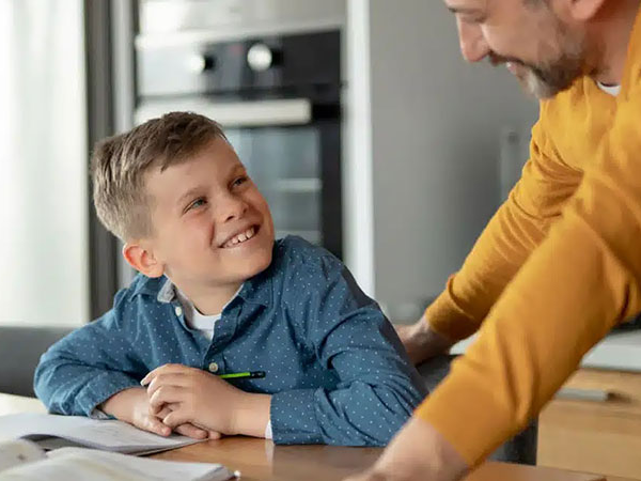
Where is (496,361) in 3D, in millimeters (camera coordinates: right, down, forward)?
(117, 81, 773)

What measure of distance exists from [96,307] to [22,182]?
0.44 m

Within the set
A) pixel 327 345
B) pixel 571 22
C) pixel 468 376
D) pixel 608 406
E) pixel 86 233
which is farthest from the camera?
pixel 86 233

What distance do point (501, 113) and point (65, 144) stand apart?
1.34 metres

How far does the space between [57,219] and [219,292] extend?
6.55 feet

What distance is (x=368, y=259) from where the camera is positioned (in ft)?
8.80

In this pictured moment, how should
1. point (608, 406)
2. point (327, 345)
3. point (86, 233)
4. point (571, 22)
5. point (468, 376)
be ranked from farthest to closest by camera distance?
point (86, 233), point (608, 406), point (327, 345), point (571, 22), point (468, 376)

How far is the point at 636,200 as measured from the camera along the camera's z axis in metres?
0.81

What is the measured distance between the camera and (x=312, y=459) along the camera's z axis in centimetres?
117

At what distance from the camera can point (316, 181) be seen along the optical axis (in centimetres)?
285

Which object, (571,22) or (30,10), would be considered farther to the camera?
(30,10)

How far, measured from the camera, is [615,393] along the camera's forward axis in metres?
2.15

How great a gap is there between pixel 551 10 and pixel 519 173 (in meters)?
1.53

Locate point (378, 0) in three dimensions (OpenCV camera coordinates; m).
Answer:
(0.13, -0.54, 2.61)

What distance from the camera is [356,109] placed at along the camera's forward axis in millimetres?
2724

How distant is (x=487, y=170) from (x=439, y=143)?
0.41 feet

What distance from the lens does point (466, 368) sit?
2.56 ft

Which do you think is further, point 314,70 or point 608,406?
point 314,70

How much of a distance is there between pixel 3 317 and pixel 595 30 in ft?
9.00

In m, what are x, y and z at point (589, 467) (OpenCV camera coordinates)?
(0.51, 0.43, 2.20)

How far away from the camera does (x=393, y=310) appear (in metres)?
2.64

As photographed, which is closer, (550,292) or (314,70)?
(550,292)

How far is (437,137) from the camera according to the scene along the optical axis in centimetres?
261
